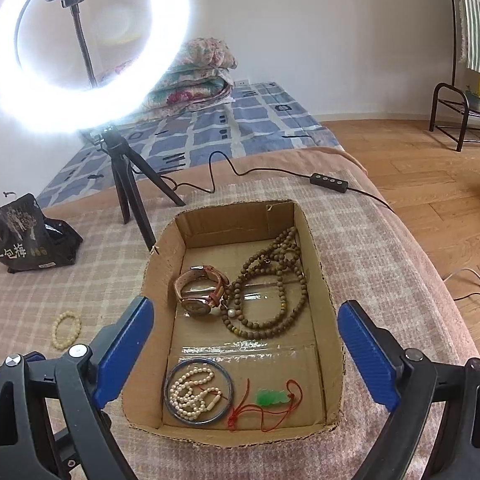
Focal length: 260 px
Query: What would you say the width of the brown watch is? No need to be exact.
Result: Approximately 6 cm
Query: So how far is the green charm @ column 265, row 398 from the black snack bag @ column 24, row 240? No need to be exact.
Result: Approximately 47 cm
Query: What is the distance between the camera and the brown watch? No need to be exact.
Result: Approximately 27 cm
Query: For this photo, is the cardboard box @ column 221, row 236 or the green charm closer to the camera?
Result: The green charm
